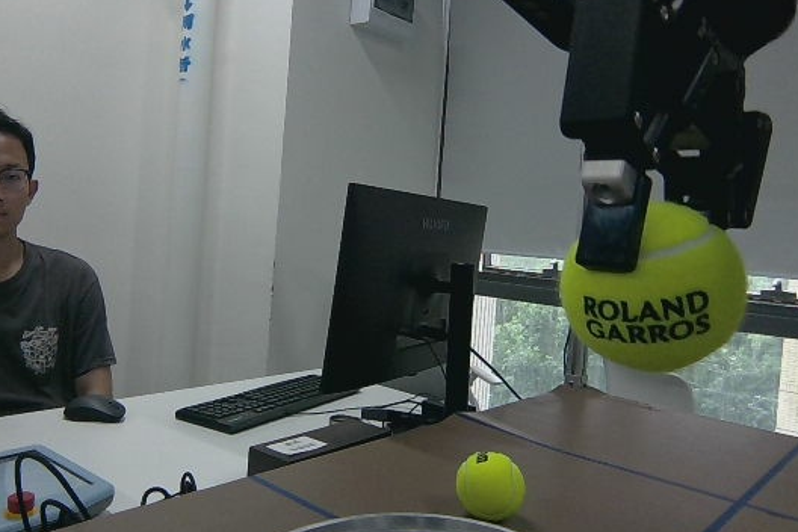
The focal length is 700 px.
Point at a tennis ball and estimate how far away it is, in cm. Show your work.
Location: (662, 316)
Opposite edges: (577, 333), (736, 249)
Size in pixels = √((736 - 577)² + (333 - 249)²) = 180 px
Physical size ≈ 6.4 cm
Distance from the camera = focal length × physical size / size in pixels = 700 × 6.4 / 180 = 24.9 cm
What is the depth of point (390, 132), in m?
2.837
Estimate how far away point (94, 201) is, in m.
2.554
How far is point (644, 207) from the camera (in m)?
0.253
